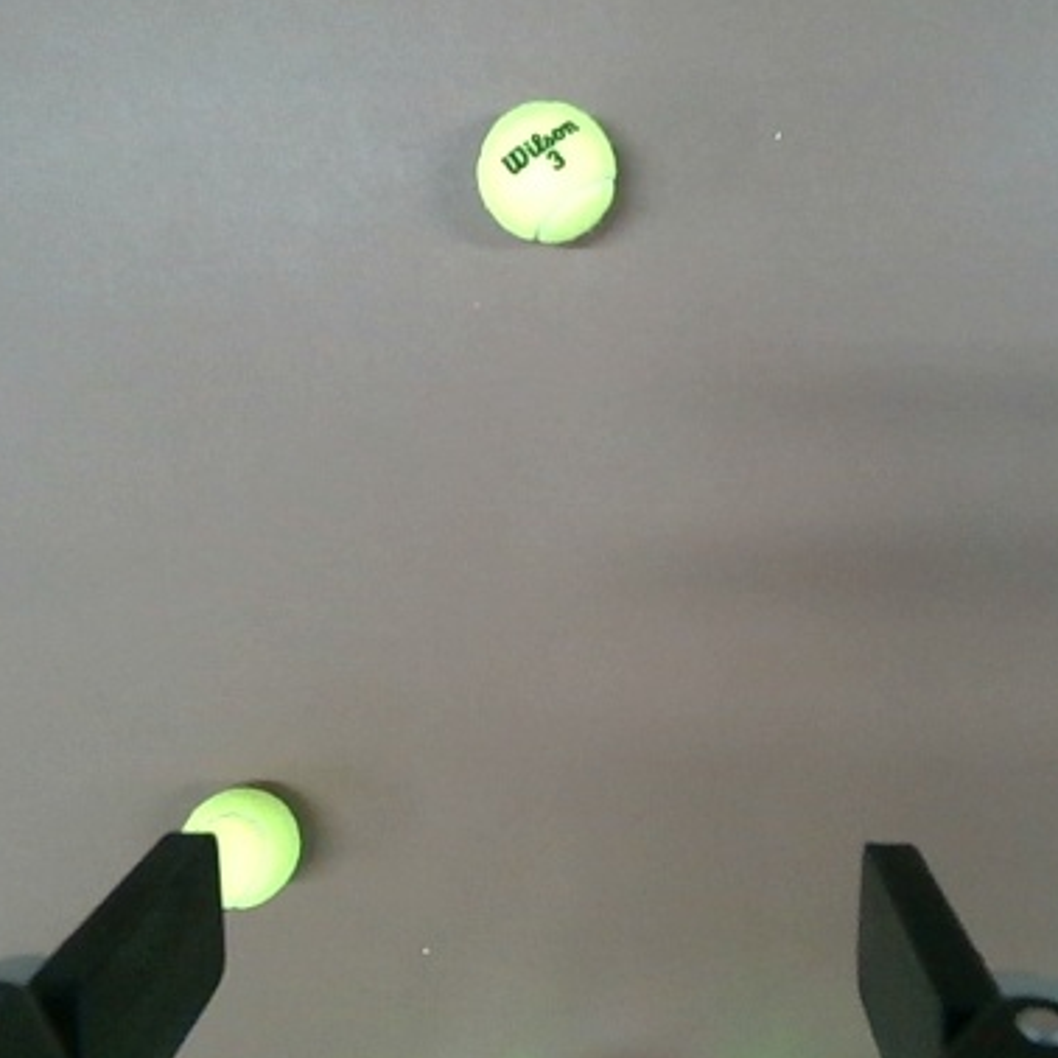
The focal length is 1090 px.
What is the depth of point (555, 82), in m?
0.564
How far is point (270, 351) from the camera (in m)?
0.595
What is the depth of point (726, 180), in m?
0.575
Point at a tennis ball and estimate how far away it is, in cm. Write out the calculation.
Pixel: (549, 158)
Edges: (545, 102), (545, 242)
Size in pixels = 242 - 102 = 140 px
Actual size: about 6.6 cm
Depth = focal length * actual size / size in pixels = 1090 * 6.6 / 140 = 51.4 cm
